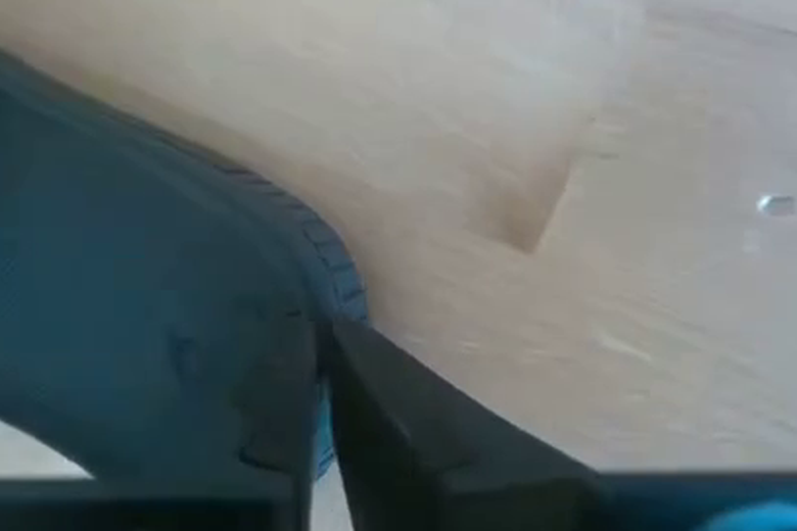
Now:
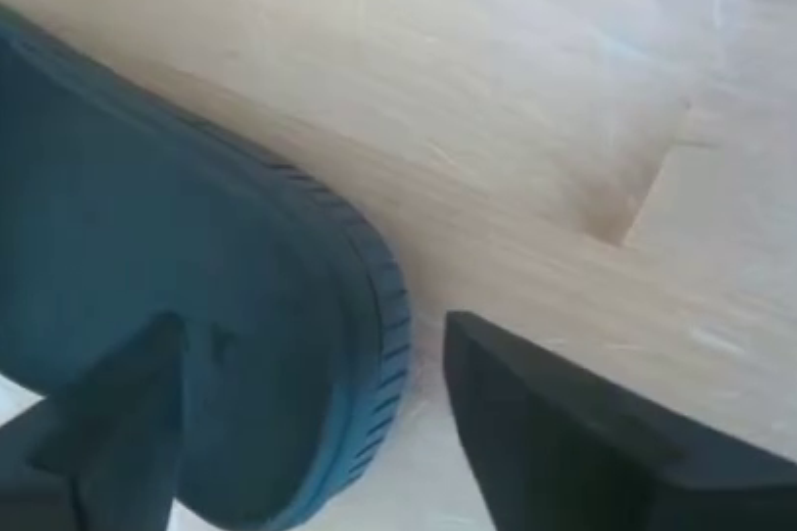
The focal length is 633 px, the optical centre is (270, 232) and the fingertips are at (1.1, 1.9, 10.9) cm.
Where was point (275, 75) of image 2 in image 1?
[204, 83]
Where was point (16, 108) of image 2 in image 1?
out of view
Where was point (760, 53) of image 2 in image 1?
[655, 69]
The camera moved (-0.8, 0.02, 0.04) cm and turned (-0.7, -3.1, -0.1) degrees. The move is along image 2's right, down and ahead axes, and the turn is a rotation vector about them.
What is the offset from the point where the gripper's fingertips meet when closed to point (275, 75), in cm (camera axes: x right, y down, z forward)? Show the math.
Match in image 1: (204, 83)
Lens distortion: small
Corrected for the turn = (204, 83) rotated by (0.7, 3.1, 0.1) degrees = (239, 75)
Disparity in x = 239 - 275 = -36 px
Pixels from centre = 239 - 270 = -31 px
Depth = (focal length * move right - pixels from centre * move ahead) / disparity = (633 * (-0.8) - (-31) * 0.04) / (-36) = (-506.4 - (-1.24)) / (-36) = -505.16 / (-36) = 14.0 cm
Right of the camera = (x - centre x) * depth / focal length = (275 - 270) * 14.0 / 633 = 0.1 cm
Down from the camera = (y - centre y) * depth / focal length = (75 - 232) * 14.0 / 633 = -3.5 cm
Offset = (right, down, depth) - fingertips = (0.1, -3.5, 14.0) - (1.1, 1.9, 10.9) = (-1.0, -5.4, 3.1) cm
Would closing now pinch that exact spot? no
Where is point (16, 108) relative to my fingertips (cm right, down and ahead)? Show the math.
Match in image 1: out of view, so can't triangulate
Estimated depth: about 17.6 cm
Right of the camera = (x - centre x) * depth / focal length = (16 - 270) * 17.6 / 633 = -7.1 cm
Down from the camera = (y - centre y) * depth / focal length = (108 - 232) * 17.6 / 633 = -3.4 cm
Offset = (right, down, depth) - fingertips = (-7.1, -3.4, 17.6) - (1.1, 1.9, 10.9) = (-8.2, -5.3, 6.7) cm
Would closing now pinch that exact spot? no
